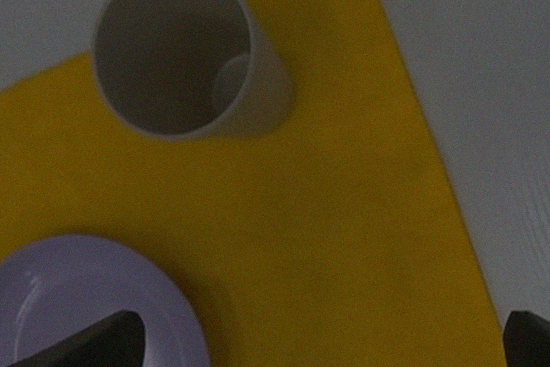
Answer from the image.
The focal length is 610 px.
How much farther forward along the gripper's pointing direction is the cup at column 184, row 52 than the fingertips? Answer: 24.8 centimetres
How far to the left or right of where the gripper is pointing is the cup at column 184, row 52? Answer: 9.0 centimetres to the left
